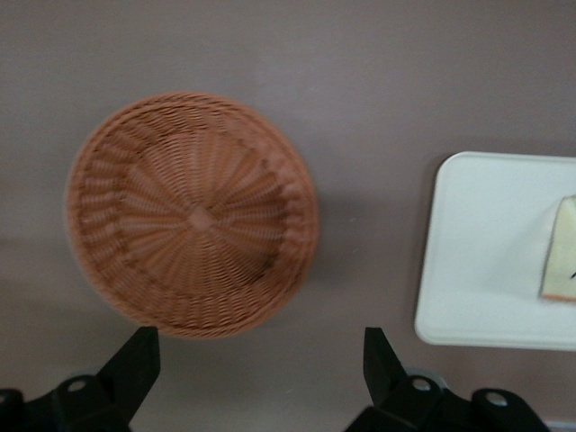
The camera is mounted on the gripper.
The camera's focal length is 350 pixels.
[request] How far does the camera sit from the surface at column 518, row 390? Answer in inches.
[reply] ~20.4 in.
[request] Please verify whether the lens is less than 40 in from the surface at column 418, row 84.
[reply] Yes.
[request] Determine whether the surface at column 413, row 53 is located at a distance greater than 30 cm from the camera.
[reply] Yes.
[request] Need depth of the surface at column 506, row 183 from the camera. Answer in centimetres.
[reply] ~45.0 cm.
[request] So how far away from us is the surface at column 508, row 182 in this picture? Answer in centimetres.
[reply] ~44.9 cm.
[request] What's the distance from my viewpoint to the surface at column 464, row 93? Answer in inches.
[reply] ~16.9 in.
